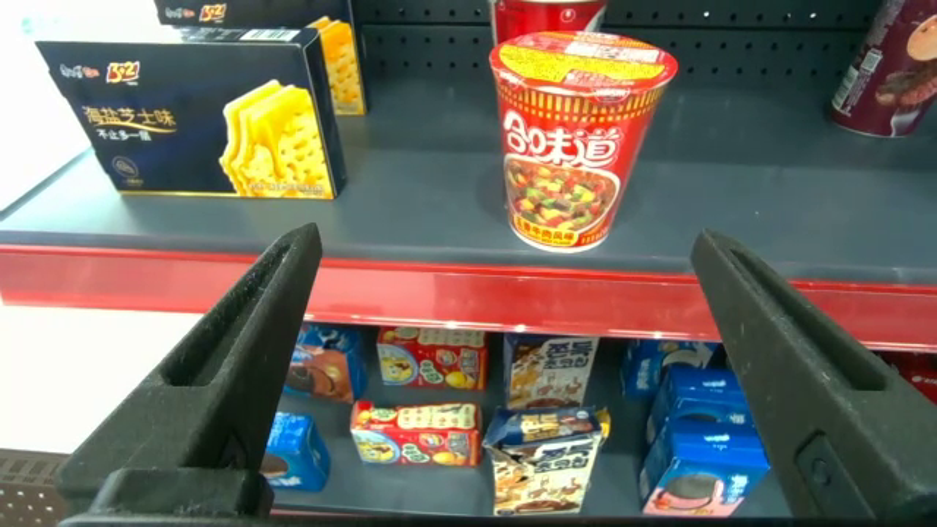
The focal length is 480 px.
How much does the red noodle cup measure along its longest side? I'd guess 12.2 cm.
From this photo, how wide is the red noodle cup? I'd put it at 7.8 cm.
If I'm looking through this camera, how far away is the red noodle cup? Approximately 23.5 cm.
